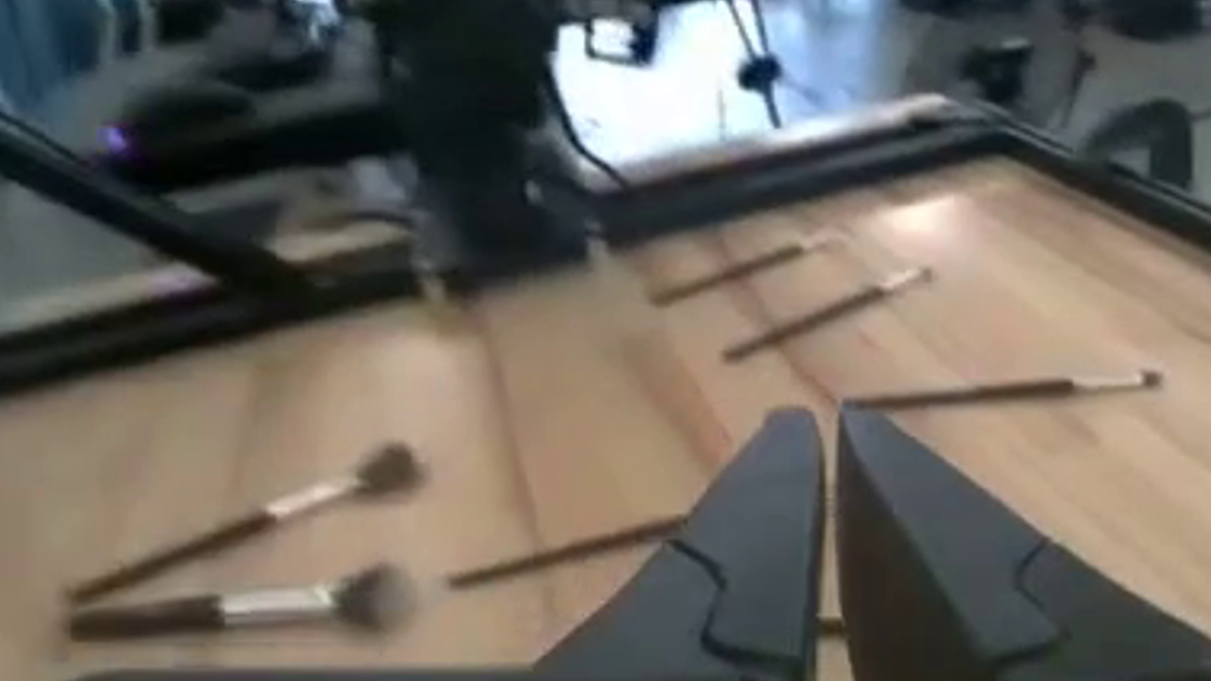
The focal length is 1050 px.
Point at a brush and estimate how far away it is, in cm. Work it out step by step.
Position in the image: (358, 602)
Opposite edges: (90, 608), (405, 598)
Size in the image = sqrt((405 - 90)**2 + (608 - 598)**2) = 315 px
Physical size ~ 12.9 cm
Distance from the camera = focal length * physical size / size in the image = 1050 * 12.9 / 315 = 43.0 cm
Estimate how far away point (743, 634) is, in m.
0.06
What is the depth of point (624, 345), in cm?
57.0
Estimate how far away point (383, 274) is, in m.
0.67
